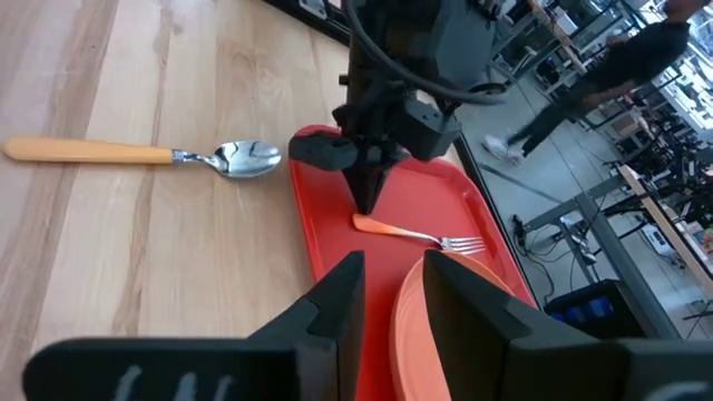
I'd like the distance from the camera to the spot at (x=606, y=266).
approximately 1.96 m
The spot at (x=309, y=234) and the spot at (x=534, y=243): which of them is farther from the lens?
the spot at (x=534, y=243)
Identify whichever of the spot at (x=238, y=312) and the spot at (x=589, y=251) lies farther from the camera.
the spot at (x=589, y=251)
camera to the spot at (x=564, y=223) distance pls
approximately 2.15 m
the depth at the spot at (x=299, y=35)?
approximately 0.51 m
